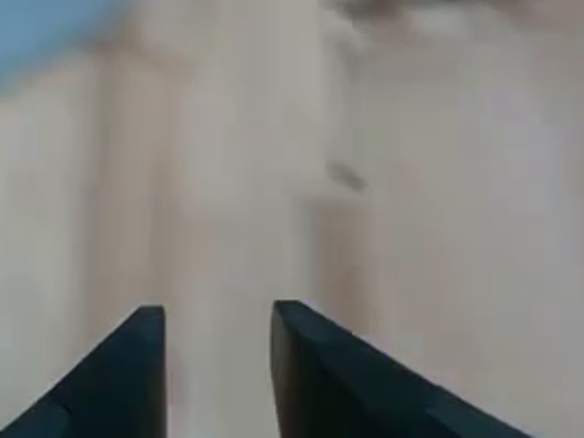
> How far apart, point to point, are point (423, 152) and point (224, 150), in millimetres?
Around 142 millimetres.
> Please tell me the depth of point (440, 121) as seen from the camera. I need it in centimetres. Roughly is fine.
Approximately 54 centimetres.
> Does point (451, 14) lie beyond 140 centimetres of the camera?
Nope.
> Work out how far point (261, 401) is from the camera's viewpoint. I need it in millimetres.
Maybe 459 millimetres.
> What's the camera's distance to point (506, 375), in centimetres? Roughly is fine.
46 centimetres.
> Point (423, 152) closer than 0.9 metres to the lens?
Yep.
